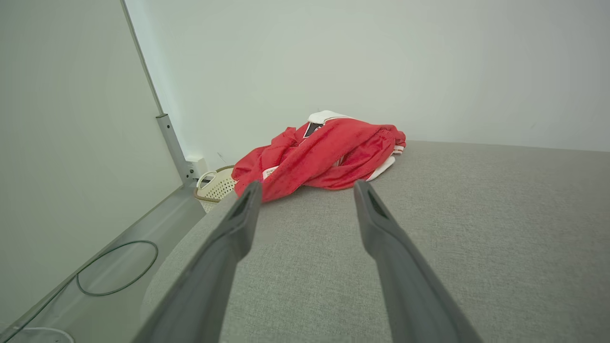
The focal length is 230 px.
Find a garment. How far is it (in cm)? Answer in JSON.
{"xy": [329, 154], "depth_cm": 34.1}
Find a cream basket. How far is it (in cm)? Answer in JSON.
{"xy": [219, 185], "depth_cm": 89.8}
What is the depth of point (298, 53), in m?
0.669
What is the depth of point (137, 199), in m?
0.809
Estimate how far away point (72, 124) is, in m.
0.612
